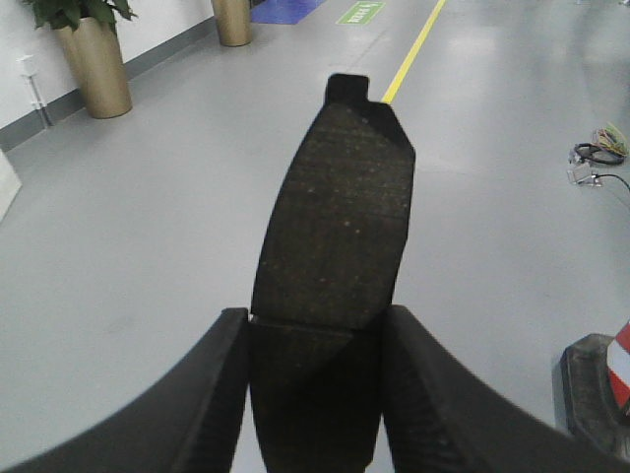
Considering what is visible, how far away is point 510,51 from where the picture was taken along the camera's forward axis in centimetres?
326.7

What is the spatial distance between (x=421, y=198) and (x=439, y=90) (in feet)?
3.693

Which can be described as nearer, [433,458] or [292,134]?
[433,458]

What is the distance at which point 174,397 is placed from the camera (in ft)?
0.277

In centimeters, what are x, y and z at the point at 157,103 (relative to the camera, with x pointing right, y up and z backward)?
(-91.0, 67.9, -284.6)

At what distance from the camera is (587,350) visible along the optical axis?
126.3 centimetres

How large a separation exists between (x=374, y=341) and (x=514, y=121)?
101.67 inches

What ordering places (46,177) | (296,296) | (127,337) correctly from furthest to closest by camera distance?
(46,177) > (127,337) > (296,296)

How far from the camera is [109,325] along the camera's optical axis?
4.851 ft

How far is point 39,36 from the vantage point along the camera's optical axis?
2.493 m

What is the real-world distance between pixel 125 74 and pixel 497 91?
2081mm

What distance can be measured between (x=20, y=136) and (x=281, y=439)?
2.801 metres

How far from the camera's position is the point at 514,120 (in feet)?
8.069

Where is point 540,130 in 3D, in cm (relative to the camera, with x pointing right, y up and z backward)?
(109.4, 43.4, -236.2)

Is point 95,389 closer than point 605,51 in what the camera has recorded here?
Yes

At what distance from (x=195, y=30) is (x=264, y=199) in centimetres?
233.2

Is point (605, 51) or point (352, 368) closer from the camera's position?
point (352, 368)

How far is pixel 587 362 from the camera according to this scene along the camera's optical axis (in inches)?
48.51

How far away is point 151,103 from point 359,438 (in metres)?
2.981

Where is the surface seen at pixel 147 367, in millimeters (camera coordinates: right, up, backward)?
(-461, -406, -1351)

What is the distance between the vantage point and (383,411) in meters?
0.121

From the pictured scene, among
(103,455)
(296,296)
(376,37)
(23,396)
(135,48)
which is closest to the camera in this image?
(103,455)

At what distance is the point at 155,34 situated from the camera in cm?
333.4
